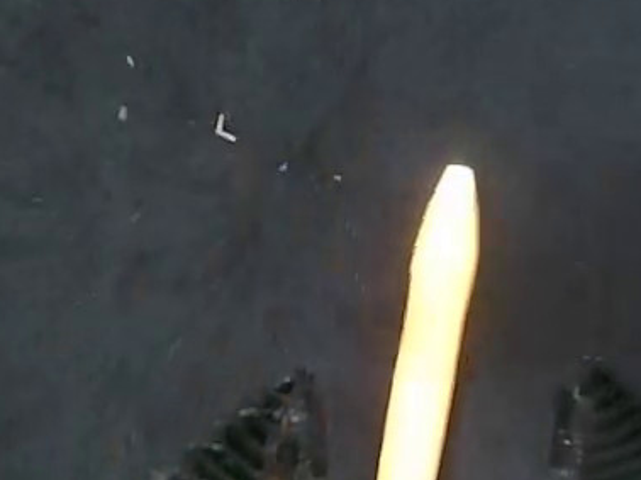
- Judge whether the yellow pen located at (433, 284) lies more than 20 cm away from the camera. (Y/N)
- N.
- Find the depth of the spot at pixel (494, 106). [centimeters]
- 13.3 cm.
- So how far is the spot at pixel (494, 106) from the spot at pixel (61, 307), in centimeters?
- 8.6 cm.
